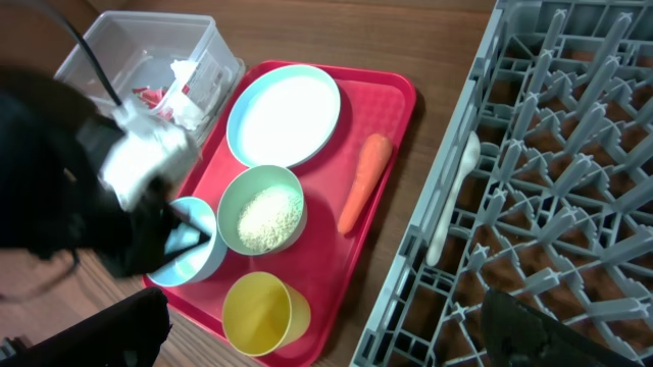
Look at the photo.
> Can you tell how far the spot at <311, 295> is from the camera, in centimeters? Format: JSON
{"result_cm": 39.0}
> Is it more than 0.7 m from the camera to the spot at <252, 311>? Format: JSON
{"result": false}
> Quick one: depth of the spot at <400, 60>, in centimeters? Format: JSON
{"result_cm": 48.9}
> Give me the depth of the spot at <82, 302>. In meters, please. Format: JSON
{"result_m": 0.501}
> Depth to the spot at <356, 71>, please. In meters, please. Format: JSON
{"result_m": 0.487}
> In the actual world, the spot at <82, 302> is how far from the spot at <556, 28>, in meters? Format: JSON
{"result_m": 0.718}
